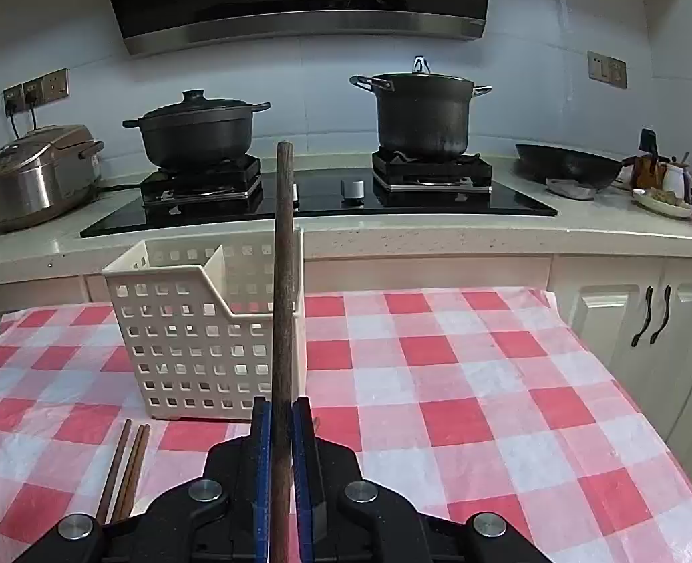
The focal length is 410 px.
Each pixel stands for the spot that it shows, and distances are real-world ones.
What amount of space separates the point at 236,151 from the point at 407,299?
437 mm

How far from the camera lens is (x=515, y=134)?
108.1cm

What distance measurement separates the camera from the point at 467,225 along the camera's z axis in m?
0.55

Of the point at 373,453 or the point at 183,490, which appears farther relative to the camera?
the point at 373,453

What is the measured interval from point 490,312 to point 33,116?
50.93 inches

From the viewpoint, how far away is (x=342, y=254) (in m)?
0.54

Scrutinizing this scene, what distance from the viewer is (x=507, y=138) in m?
1.08

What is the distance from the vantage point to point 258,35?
861 millimetres

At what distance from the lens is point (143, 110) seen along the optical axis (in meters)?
0.96

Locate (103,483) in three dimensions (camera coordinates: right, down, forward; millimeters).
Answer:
(-182, 156, 250)

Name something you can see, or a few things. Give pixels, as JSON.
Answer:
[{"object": "darker chopstick", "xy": [284, 283]}]

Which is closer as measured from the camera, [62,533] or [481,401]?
[62,533]

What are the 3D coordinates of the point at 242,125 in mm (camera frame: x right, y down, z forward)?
(-186, -300, 728)

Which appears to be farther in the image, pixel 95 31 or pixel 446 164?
pixel 95 31

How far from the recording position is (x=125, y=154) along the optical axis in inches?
39.52

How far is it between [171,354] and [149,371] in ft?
0.10

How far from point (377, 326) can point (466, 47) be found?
0.91m

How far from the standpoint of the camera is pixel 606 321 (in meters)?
0.66
